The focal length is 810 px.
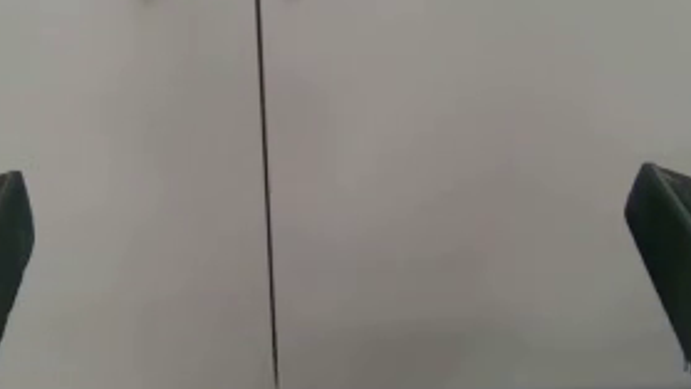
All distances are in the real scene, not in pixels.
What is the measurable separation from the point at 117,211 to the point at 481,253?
282mm

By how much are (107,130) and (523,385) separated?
474 millimetres

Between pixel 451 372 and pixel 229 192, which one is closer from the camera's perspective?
pixel 229 192

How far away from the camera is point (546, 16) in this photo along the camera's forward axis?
0.502 m

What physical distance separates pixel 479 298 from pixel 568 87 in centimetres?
21.4

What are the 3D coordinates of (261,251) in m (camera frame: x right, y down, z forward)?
(-0.065, 0.043, 0.615)

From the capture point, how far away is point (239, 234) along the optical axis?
60.0 cm

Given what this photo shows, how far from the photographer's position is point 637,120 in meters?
0.566

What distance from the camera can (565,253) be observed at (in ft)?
2.147

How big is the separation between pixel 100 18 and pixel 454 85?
0.224 m

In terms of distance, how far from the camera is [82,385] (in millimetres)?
709

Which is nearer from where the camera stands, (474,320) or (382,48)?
(382,48)

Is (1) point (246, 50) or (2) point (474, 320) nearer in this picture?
(1) point (246, 50)

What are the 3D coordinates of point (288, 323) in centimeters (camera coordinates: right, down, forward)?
(-4.9, 10.9, 68.0)

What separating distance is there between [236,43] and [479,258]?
0.899 ft

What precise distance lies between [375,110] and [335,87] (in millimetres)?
33

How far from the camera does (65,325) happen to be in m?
0.650

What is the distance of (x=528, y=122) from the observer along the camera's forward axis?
0.557m

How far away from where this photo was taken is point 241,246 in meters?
0.608

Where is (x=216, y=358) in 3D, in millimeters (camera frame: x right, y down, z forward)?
(-114, 144, 702)

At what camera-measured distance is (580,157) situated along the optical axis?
584 mm
